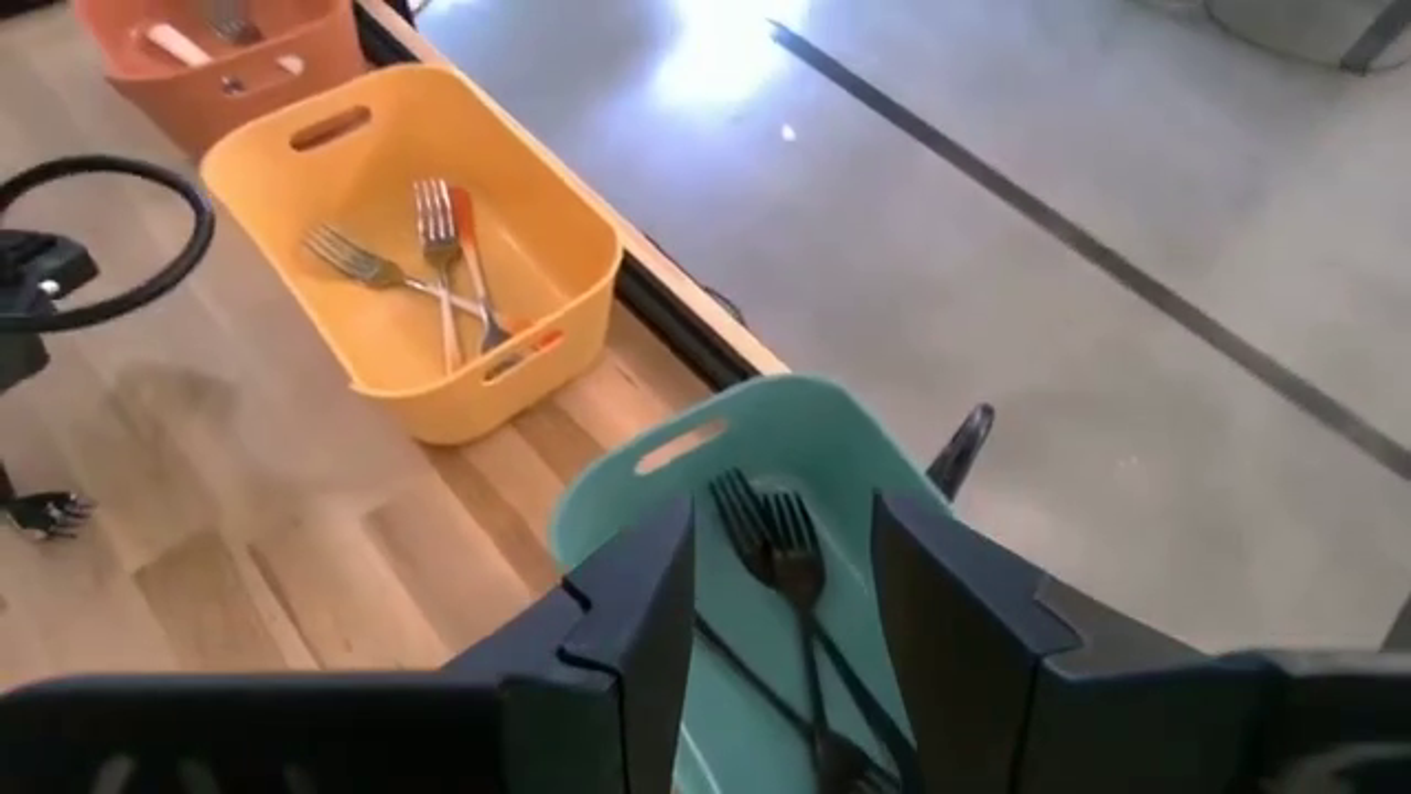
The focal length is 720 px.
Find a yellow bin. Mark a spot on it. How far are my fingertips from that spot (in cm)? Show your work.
Where the fingertips would meet: pixel (788, 518), depth ~ 10.9 cm
Yellow bin: pixel (320, 164), depth ~ 40.9 cm
Ahead = object depth - fingertip depth = 40.9 - 10.9 = 30.0 cm
Right of the fingertips ~ -24.1 cm
Down from the fingertips ~ -15.3 cm
Distance = sqrt(ahead**2 + right**2 + down**2) = sqrt(30.0**2 + (-24.1)**2 + (-15.3)**2) = 41.4 cm
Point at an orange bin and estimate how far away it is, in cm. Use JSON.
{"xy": [199, 100], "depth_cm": 41.0}
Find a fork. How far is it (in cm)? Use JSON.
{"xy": [437, 232], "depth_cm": 43.6}
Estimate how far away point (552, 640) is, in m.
0.06
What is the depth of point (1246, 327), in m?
1.61
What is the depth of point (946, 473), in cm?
35.3
